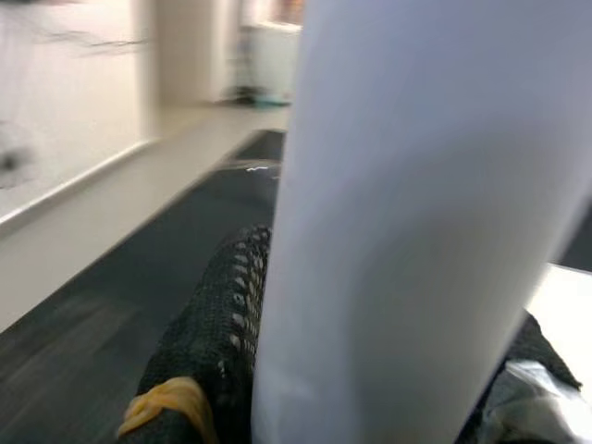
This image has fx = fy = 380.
Note to self: check how much farther the spot at x=115, y=305 is from the camera than the spot at x=228, y=351. (in centimetres) Just the number.
Answer: 23.0
Say whether the spot at x=541, y=207 is located less than 3 cm from the camera that shot this. True or false?
Answer: false
The spot at x=542, y=119 — depth in centimetres? Just the number.
Answer: 4.7
Let me know the depth of the spot at x=230, y=352. (in centimetres) Just the number.
Answer: 6.2
Estimate depth: the spot at x=509, y=209. (in centimetres) Just the number.
Answer: 5.1
Can you estimate how far the spot at x=542, y=119 is from the spot at x=230, y=352 in centimetres? Just the number.
Answer: 5.6
